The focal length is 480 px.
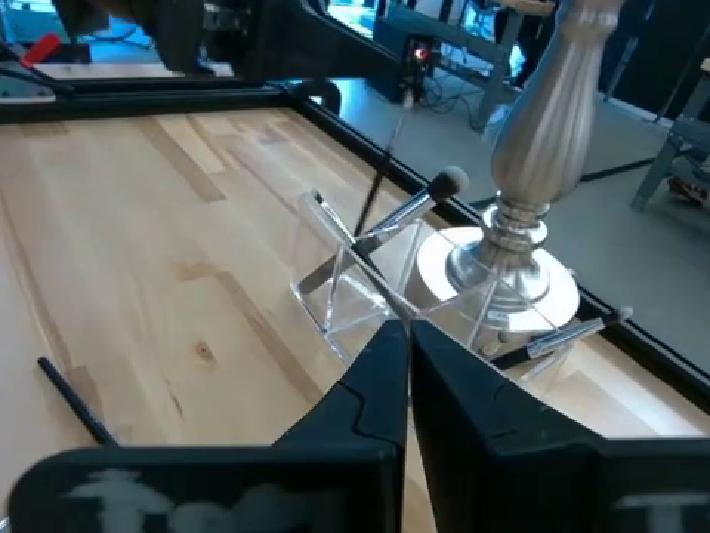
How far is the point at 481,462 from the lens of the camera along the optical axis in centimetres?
6.1

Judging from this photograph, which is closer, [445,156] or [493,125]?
[445,156]

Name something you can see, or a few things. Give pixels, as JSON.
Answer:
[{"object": "brush", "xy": [370, 200]}]

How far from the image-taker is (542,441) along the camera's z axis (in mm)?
57

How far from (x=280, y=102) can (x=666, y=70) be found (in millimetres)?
4574

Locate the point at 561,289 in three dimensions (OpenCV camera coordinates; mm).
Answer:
(155, 17, 356)

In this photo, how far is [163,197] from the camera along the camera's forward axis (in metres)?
0.437

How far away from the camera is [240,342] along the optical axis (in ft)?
1.042

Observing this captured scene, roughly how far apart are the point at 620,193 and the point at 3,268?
10.363ft

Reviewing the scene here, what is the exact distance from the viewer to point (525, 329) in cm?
32.1

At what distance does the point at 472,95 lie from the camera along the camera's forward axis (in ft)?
11.351

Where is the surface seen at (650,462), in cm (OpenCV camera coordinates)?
(2.1, 1.4, 3.4)

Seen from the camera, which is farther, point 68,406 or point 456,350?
point 68,406

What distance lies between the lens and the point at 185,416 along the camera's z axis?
0.269 metres

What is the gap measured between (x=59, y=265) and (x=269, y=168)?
0.234m

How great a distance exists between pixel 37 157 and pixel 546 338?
46.9 cm

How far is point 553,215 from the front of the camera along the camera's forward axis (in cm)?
246.2

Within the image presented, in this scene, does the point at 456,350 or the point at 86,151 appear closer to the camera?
the point at 456,350
